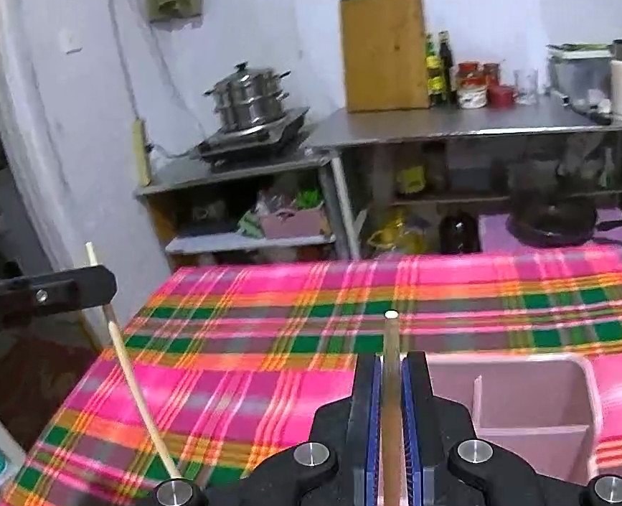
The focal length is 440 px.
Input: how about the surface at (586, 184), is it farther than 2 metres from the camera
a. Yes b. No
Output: b
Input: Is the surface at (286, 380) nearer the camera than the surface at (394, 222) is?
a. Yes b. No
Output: a
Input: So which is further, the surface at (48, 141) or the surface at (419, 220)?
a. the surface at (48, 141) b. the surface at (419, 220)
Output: b
